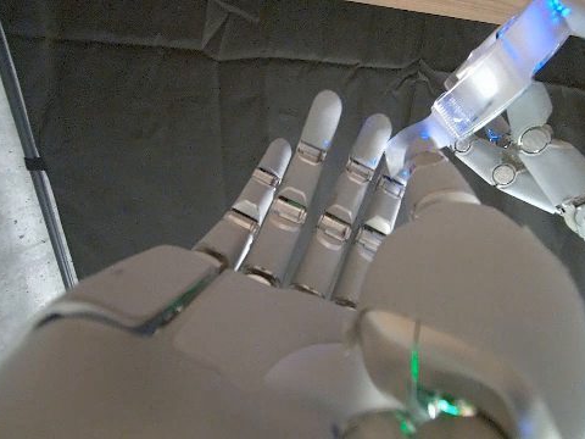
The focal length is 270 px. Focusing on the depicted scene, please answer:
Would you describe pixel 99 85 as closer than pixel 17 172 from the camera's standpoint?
Yes

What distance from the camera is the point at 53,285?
0.745 metres

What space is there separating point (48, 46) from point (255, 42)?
1.252 ft

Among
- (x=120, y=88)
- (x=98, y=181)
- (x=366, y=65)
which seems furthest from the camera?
(x=98, y=181)

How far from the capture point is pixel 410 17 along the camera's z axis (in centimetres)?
49.4

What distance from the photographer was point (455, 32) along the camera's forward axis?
0.492m

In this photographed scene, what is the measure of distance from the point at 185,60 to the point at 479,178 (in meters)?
0.632

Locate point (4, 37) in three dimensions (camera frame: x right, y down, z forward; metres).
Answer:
(-0.517, -0.304, 0.569)

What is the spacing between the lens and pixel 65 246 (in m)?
0.690

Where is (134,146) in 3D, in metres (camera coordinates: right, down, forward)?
(-0.319, -0.136, 0.603)

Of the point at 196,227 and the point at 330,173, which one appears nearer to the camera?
the point at 330,173

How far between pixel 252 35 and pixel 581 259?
33.73 inches

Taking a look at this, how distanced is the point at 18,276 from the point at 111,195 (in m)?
0.270

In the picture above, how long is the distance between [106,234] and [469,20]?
0.859 metres

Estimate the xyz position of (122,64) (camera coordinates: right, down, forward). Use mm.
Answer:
(-316, -270, 562)

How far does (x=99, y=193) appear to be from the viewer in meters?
0.641

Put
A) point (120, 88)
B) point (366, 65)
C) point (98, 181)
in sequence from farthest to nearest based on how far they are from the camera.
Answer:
1. point (98, 181)
2. point (120, 88)
3. point (366, 65)

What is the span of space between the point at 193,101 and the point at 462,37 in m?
0.533

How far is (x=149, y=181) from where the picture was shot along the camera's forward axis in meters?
0.621

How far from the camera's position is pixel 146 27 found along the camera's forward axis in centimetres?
54.1

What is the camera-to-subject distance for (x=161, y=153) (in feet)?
1.972

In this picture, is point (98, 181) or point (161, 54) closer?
point (161, 54)

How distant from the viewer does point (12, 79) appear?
585 mm
